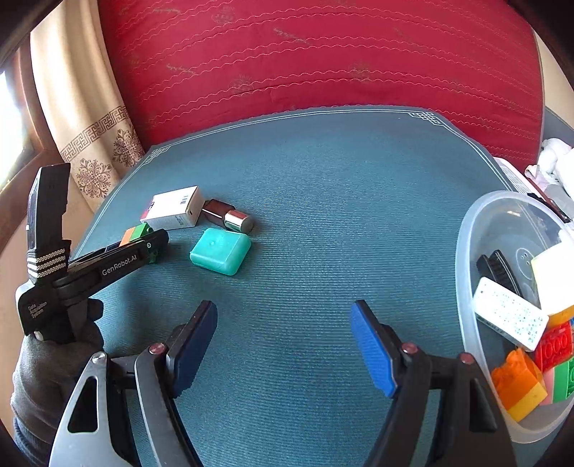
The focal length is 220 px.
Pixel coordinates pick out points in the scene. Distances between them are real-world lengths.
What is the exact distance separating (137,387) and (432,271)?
191 mm

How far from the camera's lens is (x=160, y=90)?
44.8cm

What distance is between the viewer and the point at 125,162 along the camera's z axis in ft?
1.678

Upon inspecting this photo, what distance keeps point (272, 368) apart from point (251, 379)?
16 mm

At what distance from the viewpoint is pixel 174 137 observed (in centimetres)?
55.5

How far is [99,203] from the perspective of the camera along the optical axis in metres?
0.486

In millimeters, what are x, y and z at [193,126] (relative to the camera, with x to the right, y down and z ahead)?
(-256, -344, 533)

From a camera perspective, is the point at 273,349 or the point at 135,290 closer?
the point at 273,349

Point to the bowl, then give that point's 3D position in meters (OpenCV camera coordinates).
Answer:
(466, 252), at (0.123, 0.004, 0.109)

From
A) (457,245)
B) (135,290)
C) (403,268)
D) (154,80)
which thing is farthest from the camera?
(154,80)

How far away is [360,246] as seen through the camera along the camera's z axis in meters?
0.173

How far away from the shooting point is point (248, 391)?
0.386 ft

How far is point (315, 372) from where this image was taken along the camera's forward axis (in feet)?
0.392

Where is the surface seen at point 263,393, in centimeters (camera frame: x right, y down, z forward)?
(-1.2, 9.2, 11.6)

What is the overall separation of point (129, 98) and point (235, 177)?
1.916 ft

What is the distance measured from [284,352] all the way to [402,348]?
8.2 centimetres

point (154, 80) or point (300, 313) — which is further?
point (154, 80)

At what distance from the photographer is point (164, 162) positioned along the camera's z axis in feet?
1.313
